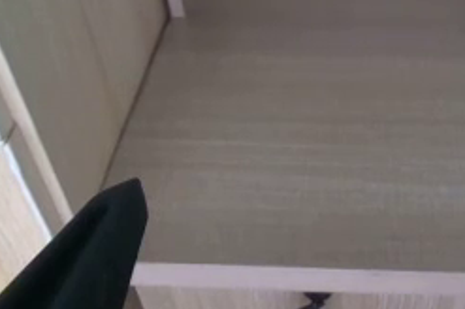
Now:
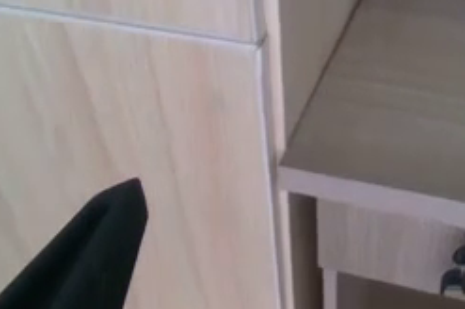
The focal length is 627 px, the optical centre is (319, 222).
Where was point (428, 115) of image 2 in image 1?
[241, 169]
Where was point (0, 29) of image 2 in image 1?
out of view
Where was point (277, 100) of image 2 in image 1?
[54, 191]
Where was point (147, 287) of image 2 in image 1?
out of view
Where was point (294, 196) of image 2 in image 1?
hidden
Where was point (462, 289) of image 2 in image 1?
out of view
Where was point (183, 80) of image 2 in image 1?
out of view
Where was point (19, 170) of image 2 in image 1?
out of view
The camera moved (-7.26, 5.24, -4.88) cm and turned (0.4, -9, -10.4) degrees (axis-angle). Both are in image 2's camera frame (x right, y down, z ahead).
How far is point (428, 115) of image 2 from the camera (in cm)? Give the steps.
In image 1: (241, 169)
Lens distortion: small
With the camera's turn undone = (241, 169) rotated by (-0.4, 9, 10.4) degrees = (350, 169)
Shift in x = 350 - 428 = -78 px
Pixels from centre = 350 - 319 = 31 px
Depth = (focal length * move right - pixels from centre * move ahead) / shift = (627 * (-7.26) - 31 * (-4.88)) / (-78) = (-4552.02 - (-151.28)) / (-78) = -4400.74 / (-78) = 56.4 cm
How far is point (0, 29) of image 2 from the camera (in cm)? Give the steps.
In image 1: out of view, so can't triangulate
Depth ≈ 51.3 cm
